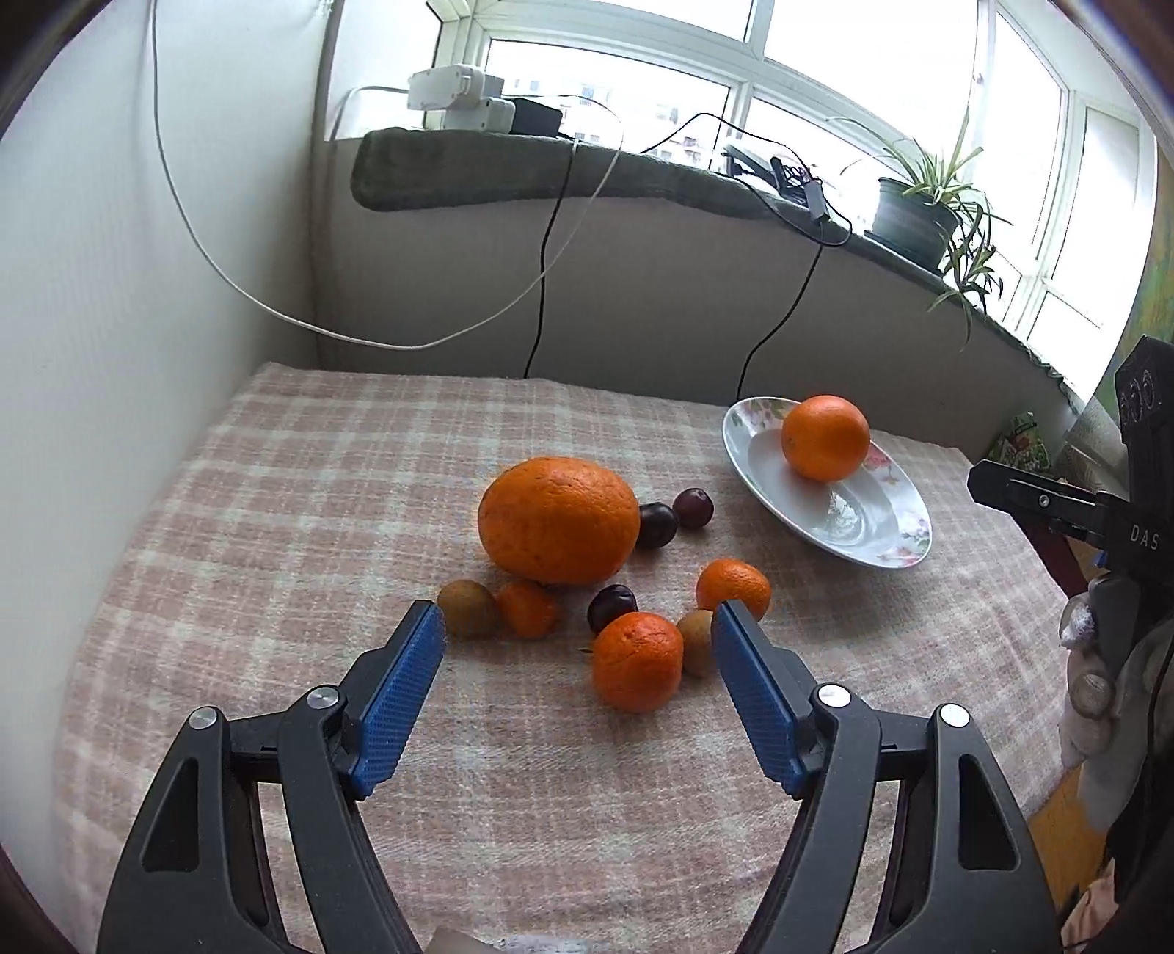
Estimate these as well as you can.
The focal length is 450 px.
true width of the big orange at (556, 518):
6.9 cm
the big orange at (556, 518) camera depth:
17.4 cm
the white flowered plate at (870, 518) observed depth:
28.9 cm
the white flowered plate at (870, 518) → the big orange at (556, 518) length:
25.7 cm
